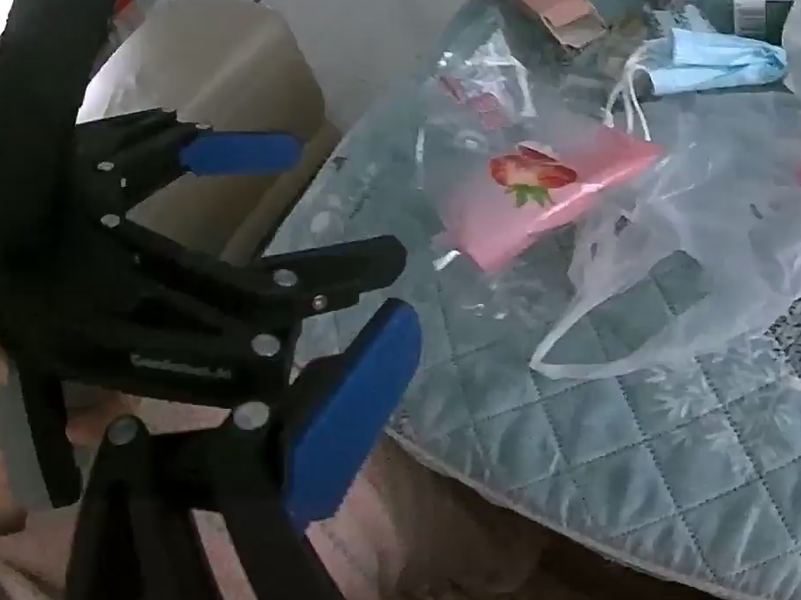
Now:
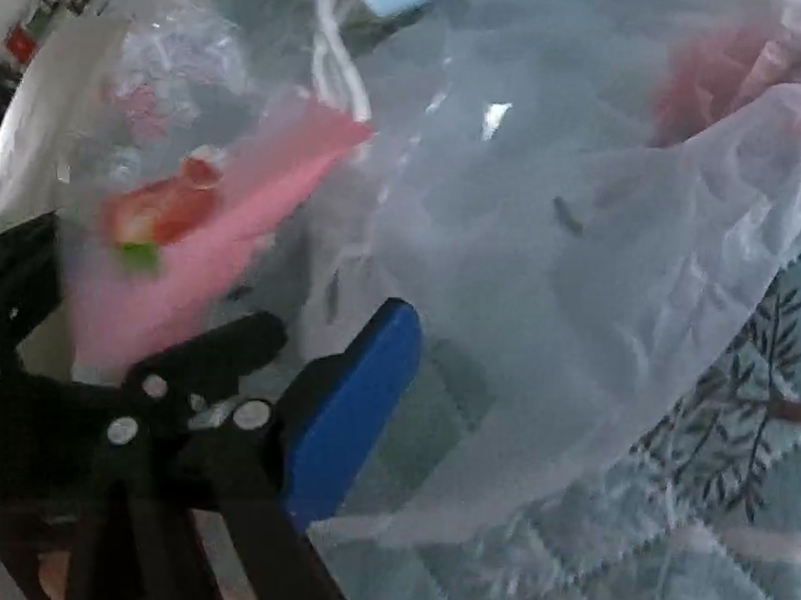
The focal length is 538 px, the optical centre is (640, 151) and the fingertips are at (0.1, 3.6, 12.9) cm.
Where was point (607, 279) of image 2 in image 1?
[772, 242]
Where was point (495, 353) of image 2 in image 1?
[717, 268]
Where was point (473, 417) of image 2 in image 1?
[681, 307]
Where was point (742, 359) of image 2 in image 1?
out of view
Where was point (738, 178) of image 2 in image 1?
out of view
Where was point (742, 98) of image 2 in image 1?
out of view
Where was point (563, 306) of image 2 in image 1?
[753, 248]
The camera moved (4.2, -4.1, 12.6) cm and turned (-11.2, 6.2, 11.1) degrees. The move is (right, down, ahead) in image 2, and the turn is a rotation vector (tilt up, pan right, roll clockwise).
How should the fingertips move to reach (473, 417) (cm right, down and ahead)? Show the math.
Same point in image 1: (681, 307)
Lens distortion: too large to triangulate
Estimated depth ≈ 11.2 cm
Right of the camera ≈ -4.0 cm
Down from the camera ≈ 6.3 cm
From the fingertips = (right, down, depth) − fingertips = (-4.0, 6.3, 11.2) − (0.1, 3.6, 12.9) = (-4.1, 2.7, -1.7) cm
Between the fingers? no
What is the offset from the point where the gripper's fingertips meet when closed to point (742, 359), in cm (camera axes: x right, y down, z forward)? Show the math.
Same point in image 1: out of view, so can't triangulate
Estimated depth ≈ 10.9 cm
Right of the camera ≈ 2.2 cm
Down from the camera ≈ 4.5 cm
From the fingertips = (right, down, depth) − fingertips = (2.2, 4.5, 10.9) − (0.1, 3.6, 12.9) = (2.1, 0.9, -2.0) cm
Between the fingers? maybe
